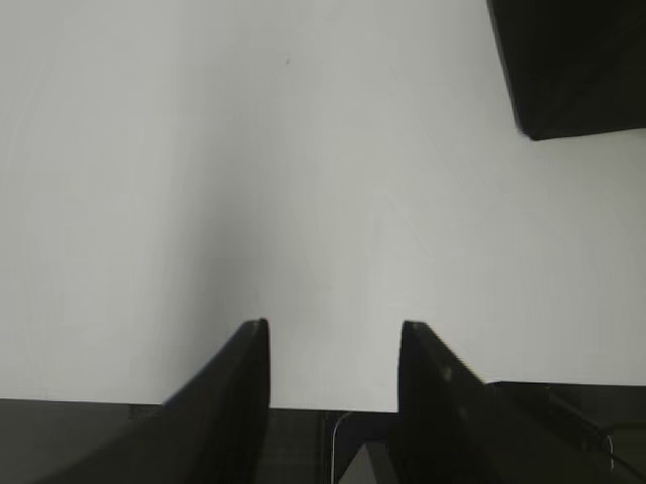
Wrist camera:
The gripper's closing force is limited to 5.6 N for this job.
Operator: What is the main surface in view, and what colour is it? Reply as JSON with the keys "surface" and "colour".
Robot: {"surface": "smooth tabletop", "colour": "white"}
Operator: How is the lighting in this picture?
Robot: Rather dim, with a soft shadow on the table
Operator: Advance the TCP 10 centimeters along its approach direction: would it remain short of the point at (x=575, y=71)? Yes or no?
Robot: yes
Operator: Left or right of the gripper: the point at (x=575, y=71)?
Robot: right
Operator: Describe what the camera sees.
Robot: A mostly bare white tabletop fills the view, with part of a plain black object at the upper right. Two dark gripper fingers reach in from the bottom. Beyond the table's near edge is a dark area with some cables.
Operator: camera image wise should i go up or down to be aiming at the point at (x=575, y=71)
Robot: up
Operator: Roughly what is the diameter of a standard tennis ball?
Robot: About 6.7 cm
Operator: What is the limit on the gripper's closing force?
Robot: 5.6 N
